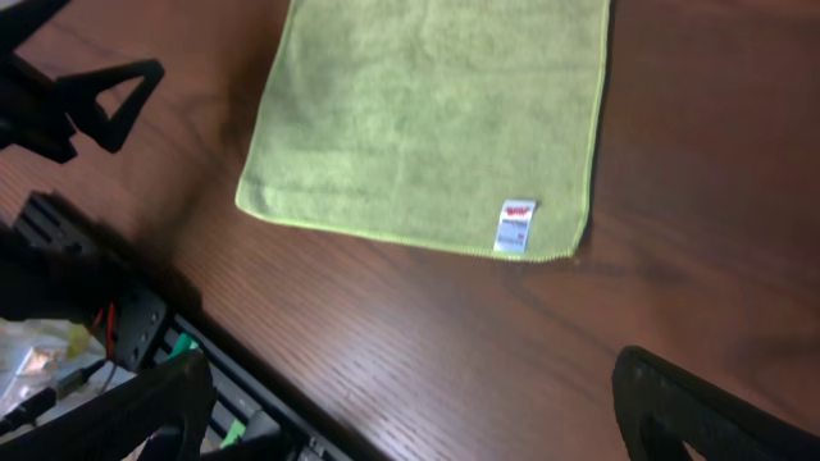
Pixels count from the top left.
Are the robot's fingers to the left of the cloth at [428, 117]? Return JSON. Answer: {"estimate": true}
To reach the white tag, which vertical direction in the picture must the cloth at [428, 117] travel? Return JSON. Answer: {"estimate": "down"}
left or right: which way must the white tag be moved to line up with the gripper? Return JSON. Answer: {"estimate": "left"}
